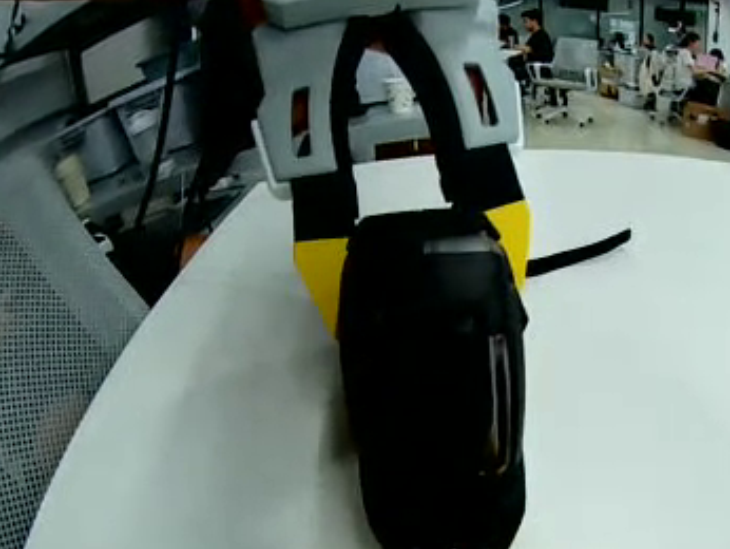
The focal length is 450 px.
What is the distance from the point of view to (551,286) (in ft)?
0.765

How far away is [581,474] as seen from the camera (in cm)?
13.1

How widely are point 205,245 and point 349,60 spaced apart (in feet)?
0.859

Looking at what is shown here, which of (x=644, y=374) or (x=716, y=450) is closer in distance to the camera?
(x=716, y=450)

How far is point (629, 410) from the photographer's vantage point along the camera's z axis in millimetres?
149

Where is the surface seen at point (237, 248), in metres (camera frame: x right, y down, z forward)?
(-0.104, -0.024, 0.354)

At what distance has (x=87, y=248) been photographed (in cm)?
27.6

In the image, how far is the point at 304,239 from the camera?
0.509 ft

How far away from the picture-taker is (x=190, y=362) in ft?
0.764

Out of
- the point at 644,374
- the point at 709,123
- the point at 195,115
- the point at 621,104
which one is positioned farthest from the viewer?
the point at 621,104

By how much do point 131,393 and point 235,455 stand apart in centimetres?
9.2

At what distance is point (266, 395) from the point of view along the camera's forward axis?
19.8 centimetres

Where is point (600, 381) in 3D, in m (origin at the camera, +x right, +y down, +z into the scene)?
(0.099, 0.043, 0.166)

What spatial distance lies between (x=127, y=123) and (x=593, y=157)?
4.209 ft

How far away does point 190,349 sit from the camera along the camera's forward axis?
24.4 centimetres

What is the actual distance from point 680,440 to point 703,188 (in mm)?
343

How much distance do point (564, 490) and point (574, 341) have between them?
0.084 meters

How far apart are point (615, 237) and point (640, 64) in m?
5.372

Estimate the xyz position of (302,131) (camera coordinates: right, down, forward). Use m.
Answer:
(-0.024, -0.052, 0.156)

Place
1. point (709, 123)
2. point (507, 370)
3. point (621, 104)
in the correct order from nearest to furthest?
1. point (507, 370)
2. point (709, 123)
3. point (621, 104)

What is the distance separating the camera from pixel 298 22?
141 mm

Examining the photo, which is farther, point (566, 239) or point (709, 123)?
point (709, 123)
